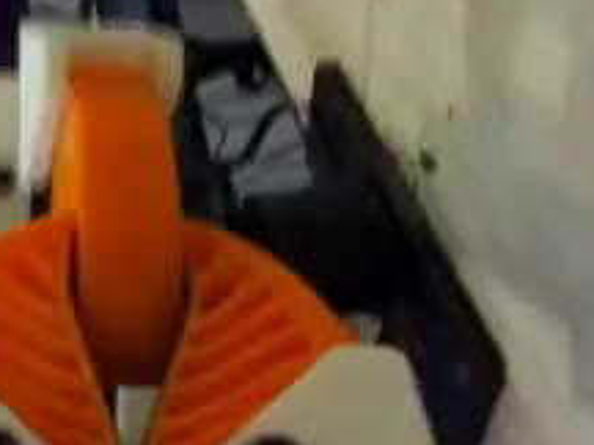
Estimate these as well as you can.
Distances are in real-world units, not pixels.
Going straight from point <334, 103> to point <397, 440> covers 15.0 in.
A string stretched from point <356, 138> to point <587, 418> would measure 7.2 in.
Out of point <334, 103> and point <587, 418>, the one further from the camera is point <334, 103>.
Seen from the camera, point <545, 402> lies at a depth of 15.2 in.
